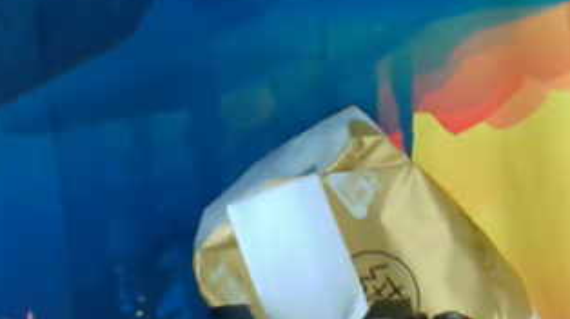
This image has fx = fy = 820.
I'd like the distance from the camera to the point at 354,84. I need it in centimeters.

about 34.7 centimeters

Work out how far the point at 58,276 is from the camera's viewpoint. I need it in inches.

about 14.3 inches

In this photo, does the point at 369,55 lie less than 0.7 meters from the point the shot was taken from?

yes

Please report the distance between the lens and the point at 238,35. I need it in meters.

about 0.346 meters

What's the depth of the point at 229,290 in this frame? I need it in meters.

about 0.313 meters

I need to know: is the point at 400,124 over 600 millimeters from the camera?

no

